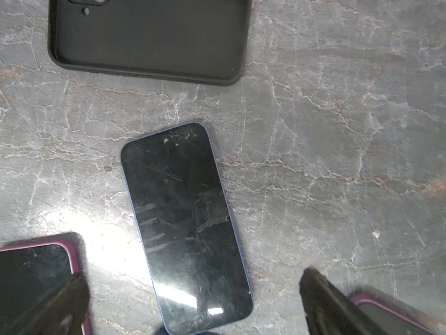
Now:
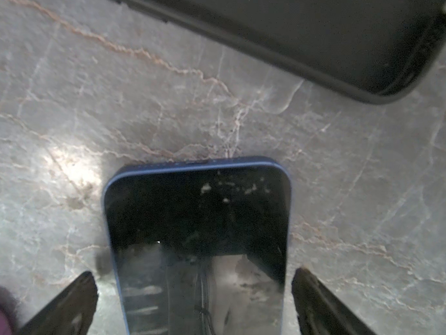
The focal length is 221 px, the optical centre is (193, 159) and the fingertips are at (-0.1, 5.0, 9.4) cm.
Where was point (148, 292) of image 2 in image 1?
[149, 208]
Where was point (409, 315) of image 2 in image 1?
[324, 208]
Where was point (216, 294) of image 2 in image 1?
[187, 202]
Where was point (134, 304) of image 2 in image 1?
[142, 218]
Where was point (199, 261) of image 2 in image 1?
[172, 182]
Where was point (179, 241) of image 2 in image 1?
[159, 172]
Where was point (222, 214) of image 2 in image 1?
[177, 152]
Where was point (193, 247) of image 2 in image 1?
[167, 174]
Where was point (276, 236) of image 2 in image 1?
[207, 157]
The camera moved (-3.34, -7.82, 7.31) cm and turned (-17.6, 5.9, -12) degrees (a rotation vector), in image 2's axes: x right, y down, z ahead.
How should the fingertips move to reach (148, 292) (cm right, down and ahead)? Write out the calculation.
In image 1: (149, 208)
Lens distortion: small
Without the rotation = (149, 208) rotated by (17.6, -5.9, 12) degrees = (123, 127)
Disparity in y = 127 - 292 = -165 px
Pixels from centre = 127 - 159 = -32 px
Depth = (focal length * move down - pixels from centre * move ahead) / disparity = (221 * (-7.82) - (-32) * 7.31) / (-165) = (-1728.22 - (-233.92)) / (-165) = -1494.3 / (-165) = 9.1 cm
Right of the camera ~ -1.9 cm
Down from the camera ~ 5.1 cm
Offset = (right, down, depth) - fingertips = (-1.9, 5.1, 9.1) - (-0.1, 5.0, 9.4) = (-1.8, 0.1, -0.3) cm
Between the fingers? yes
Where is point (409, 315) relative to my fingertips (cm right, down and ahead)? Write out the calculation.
In image 1: (324, 208)
Lens distortion: small
Without the rotation = (324, 208) rotated by (17.6, -5.9, 12) degrees = (286, 161)
Disparity in y = 161 - 315 = -154 px
Pixels from centre = 161 - 159 = 2 px
Depth = (focal length * move down - pixels from centre * move ahead) / disparity = (221 * (-7.82) - 2 * 7.31) / (-154) = (-1728.22 - 14.62) / (-154) = -1742.84 / (-154) = 11.3 cm
Right of the camera ~ 11.1 cm
Down from the camera ~ 7.5 cm
Offset = (right, down, depth) - fingertips = (11.1, 7.5, 11.3) - (-0.1, 5.0, 9.4) = (11.2, 2.5, 1.9) cm
Between the fingers? no
